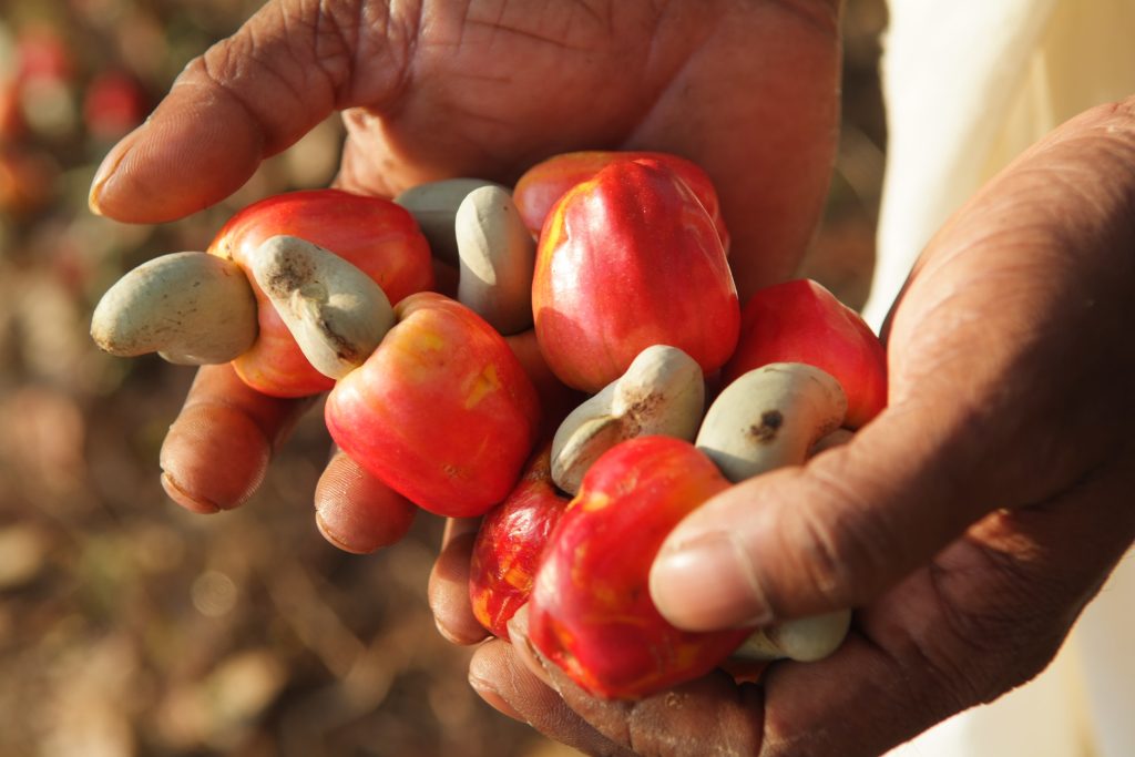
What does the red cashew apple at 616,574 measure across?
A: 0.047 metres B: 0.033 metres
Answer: A
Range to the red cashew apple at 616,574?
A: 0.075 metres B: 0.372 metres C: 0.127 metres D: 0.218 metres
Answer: B
